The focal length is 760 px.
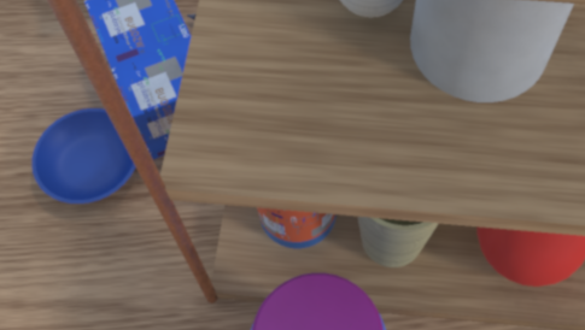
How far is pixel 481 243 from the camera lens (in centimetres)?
53.8

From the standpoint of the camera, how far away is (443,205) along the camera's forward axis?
38.9cm

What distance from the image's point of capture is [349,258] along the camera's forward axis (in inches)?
22.77

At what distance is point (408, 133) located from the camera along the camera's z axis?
1.336 feet

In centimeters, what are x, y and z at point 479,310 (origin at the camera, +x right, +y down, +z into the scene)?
(13.7, 10.6, 55.6)

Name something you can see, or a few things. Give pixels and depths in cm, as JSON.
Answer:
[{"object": "box", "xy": [144, 53], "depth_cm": 59.6}, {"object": "bowl", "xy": [81, 158], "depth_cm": 63.7}]

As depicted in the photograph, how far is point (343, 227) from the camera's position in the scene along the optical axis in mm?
589

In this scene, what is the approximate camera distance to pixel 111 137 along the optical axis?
25.32 inches

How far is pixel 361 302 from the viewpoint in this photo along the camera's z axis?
1.384ft

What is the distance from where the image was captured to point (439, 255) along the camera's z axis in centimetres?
57.5

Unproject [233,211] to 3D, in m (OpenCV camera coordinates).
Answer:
(-0.046, 0.036, 0.599)
